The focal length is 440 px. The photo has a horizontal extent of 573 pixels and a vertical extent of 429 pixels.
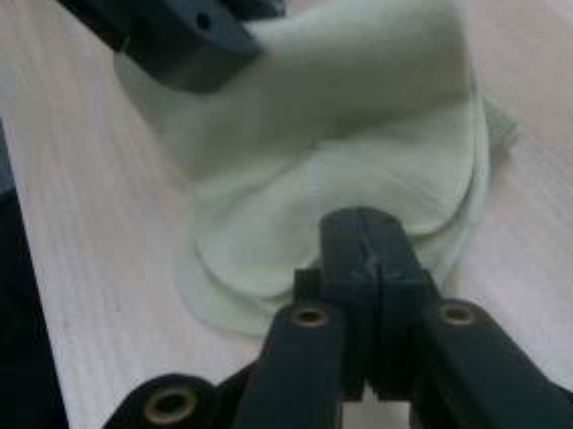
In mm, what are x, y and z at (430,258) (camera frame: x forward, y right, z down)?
(98, 33, 10)

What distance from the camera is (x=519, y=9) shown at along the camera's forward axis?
0.149 meters

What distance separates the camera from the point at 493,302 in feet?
0.358

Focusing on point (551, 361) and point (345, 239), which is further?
point (551, 361)

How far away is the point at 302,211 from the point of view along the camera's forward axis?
0.326 feet

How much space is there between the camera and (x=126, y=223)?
0.142 m

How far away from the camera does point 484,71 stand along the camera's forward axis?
5.52 inches

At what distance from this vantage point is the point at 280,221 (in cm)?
10.1

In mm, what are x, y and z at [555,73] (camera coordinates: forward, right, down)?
(135, 86, -45)

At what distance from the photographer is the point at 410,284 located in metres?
0.063

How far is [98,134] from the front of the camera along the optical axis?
0.162 m

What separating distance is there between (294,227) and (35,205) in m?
0.101

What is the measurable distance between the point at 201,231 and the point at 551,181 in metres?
0.098

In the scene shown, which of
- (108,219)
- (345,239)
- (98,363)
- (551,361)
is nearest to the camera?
(345,239)

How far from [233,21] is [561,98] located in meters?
0.106

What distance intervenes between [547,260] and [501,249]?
1.2 centimetres

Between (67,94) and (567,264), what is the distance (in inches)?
7.06

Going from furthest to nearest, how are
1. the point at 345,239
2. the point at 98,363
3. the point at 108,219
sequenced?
the point at 108,219, the point at 98,363, the point at 345,239

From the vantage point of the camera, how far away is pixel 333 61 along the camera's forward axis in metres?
0.087

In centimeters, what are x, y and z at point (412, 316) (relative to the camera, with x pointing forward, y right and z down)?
(6.3, 1.8, 1.5)

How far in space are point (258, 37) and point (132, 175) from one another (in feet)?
0.276

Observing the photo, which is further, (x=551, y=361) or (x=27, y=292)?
(x=27, y=292)

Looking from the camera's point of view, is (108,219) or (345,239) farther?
(108,219)
